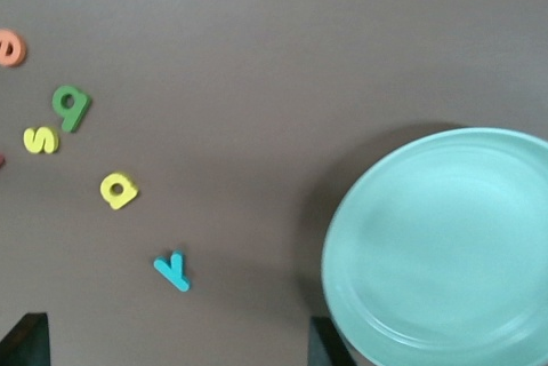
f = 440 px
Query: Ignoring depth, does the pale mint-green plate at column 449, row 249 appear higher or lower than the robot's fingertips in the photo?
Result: In the photo, the pale mint-green plate at column 449, row 249 appears higher than the robot's fingertips.
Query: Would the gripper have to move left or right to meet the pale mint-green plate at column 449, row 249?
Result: Right, that's it.
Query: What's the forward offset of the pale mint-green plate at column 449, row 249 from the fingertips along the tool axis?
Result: The pale mint-green plate at column 449, row 249: 16 centimetres.
